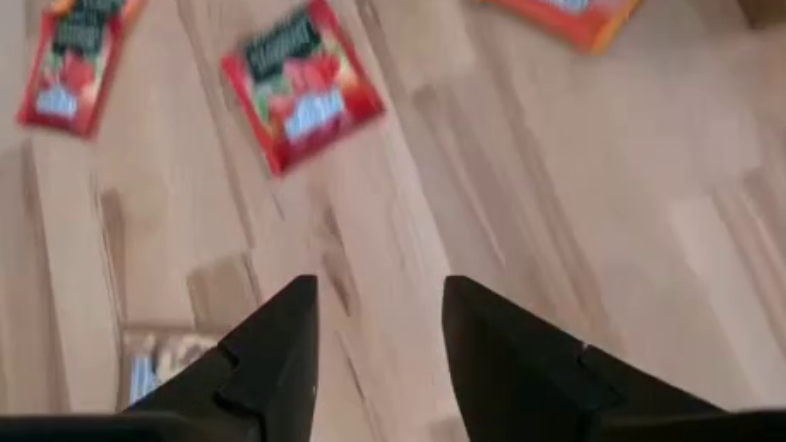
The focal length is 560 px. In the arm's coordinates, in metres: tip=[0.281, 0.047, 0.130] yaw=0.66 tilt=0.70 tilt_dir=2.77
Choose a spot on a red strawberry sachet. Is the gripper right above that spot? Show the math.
Red strawberry sachet: at (295, 72)
Spot straight below the gripper: (494, 314)
Offset right in the picture: about -0.090 m
Offset up in the picture: about 0.122 m
Picture right, in the arm's axes = (cos(yaw), sin(yaw)) = (cos(0.66), sin(0.66)) = (0.790, 0.613)
Picture up, in the arm's axes = (-sin(yaw), cos(yaw)) = (-0.613, 0.790)
Move = offset right * picture right + offset up * picture up = -0.090 * (0.790, 0.613) + 0.122 * (-0.613, 0.790) = (-0.146, 0.041) m
Goal = tip + move = (0.281, 0.047) + (-0.146, 0.041) = (0.135, 0.088) m
Distance to move = sqrt((-0.146)^2 + 0.041^2) = 0.152 m
Lined up (within 0.02 m)? 0.152 >= 0.02, so no
